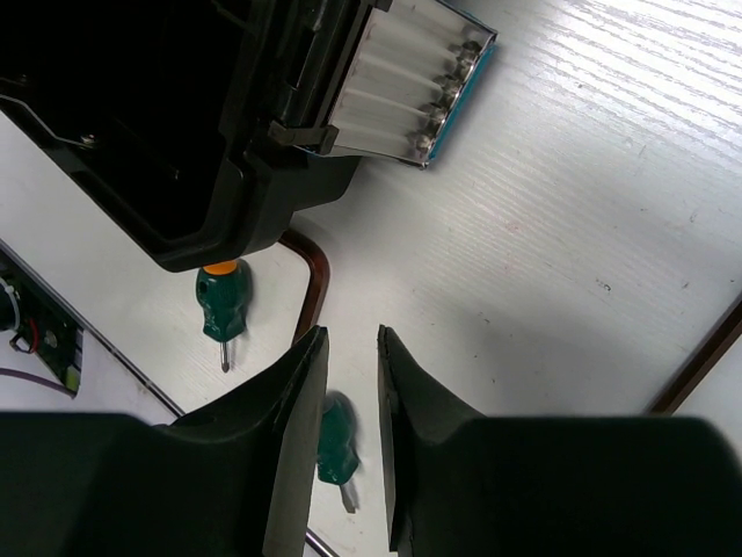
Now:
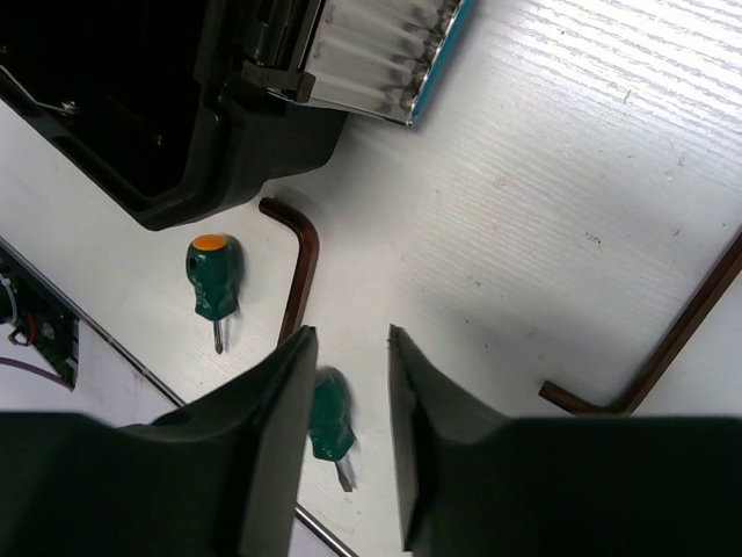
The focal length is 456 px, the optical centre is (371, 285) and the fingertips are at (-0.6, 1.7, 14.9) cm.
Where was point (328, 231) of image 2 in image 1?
[339, 261]
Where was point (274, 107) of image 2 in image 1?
[297, 160]
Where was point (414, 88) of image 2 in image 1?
[431, 131]
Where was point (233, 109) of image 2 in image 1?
[258, 165]
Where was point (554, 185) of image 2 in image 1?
[566, 231]
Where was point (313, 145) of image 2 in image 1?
[331, 186]
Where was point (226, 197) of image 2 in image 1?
[247, 248]
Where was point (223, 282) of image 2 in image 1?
[232, 305]
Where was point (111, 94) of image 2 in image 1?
[128, 124]
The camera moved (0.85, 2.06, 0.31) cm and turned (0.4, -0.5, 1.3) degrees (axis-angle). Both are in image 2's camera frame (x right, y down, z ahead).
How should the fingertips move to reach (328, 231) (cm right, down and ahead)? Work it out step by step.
Same point in image 1: (339, 261)
Lens distortion: small
Without the rotation = (339, 261) rotated by (-0.4, 0.5, -1.3) degrees = (343, 265)
Disparity in y = 265 - 231 = 34 px
Pixels from centre = 265 - 285 = -20 px
Depth = (focal length × move down - pixels from centre × move ahead) / disparity = (456 × 2.06 - (-20) × 0.31) / 34 = (939.36 - (-6.2)) / 34 = 945.56 / 34 = 27.8 cm
Right of the camera = (x - centre x) × depth / focal length = (328 - 371) × 27.8 / 456 = -2.6 cm
Down from the camera = (y - centre y) × depth / focal length = (231 - 285) × 27.8 / 456 = -3.3 cm
Offset = (right, down, depth) - fingertips = (-2.6, -3.3, 27.8) - (-0.6, 1.7, 14.9) = (-2.0, -5.0, 12.9) cm
Between the fingers? no
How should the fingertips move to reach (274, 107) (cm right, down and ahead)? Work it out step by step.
Same point in image 1: (297, 160)
Lens distortion: small
Without the rotation = (297, 160) rotated by (-0.4, 0.5, -1.3) degrees = (298, 165)
Disparity in y = 165 - 107 = 58 px
Pixels from centre = 165 - 285 = -120 px
Depth = (focal length × move down - pixels from centre × move ahead) / disparity = (456 × 2.06 - (-120) × 0.31) / 58 = (939.36 - (-37.2)) / 58 = 976.56 / 58 = 16.8 cm
Right of the camera = (x - centre x) × depth / focal length = (274 - 371) × 16.8 / 456 = -3.6 cm
Down from the camera = (y - centre y) × depth / focal length = (107 - 285) × 16.8 / 456 = -6.6 cm
Offset = (right, down, depth) - fingertips = (-3.6, -6.6, 16.8) - (-0.6, 1.7, 14.9) = (-3.0, -8.3, 1.9) cm
Between the fingers? no
